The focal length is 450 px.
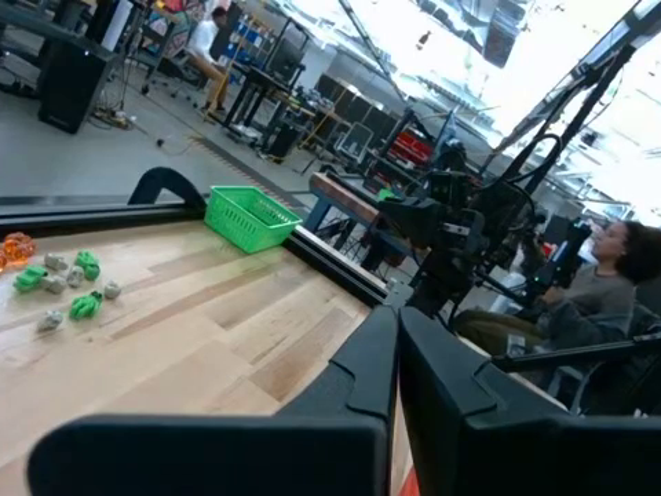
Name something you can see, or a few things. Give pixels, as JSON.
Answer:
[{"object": "green mesh basket", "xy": [252, 219]}]

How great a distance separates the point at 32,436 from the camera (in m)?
0.265

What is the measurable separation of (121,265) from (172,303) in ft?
0.223

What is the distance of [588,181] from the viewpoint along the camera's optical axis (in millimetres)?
4606

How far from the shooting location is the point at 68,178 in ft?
8.847

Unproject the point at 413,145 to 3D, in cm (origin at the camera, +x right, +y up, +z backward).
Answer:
(79.1, 96.7, -416.9)

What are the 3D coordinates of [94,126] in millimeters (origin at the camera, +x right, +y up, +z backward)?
(-1920, 996, -3766)

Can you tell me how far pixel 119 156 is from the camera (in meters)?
3.447

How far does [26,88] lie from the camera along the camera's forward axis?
135.62 inches

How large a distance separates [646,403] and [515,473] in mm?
809

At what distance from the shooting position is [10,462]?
0.247m

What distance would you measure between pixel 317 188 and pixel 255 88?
4236mm

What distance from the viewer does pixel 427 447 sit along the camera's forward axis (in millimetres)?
78

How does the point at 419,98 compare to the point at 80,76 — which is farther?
the point at 419,98

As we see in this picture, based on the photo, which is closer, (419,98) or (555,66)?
(555,66)

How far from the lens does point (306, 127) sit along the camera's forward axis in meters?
5.422

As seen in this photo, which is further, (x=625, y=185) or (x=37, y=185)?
(x=625, y=185)

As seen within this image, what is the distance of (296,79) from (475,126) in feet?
6.999
